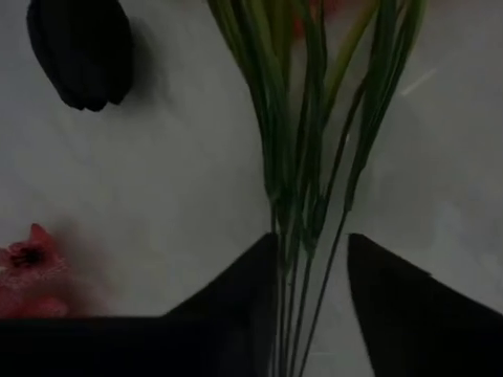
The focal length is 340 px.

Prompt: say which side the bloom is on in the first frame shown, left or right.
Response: left

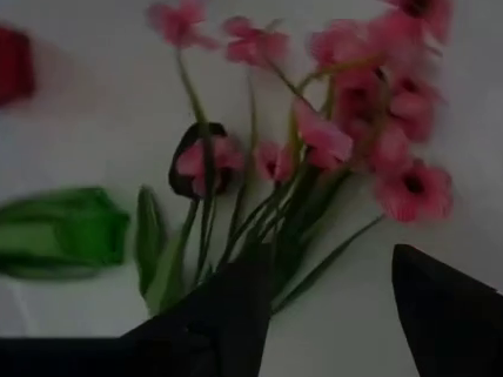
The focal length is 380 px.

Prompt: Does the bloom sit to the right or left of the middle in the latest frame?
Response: right

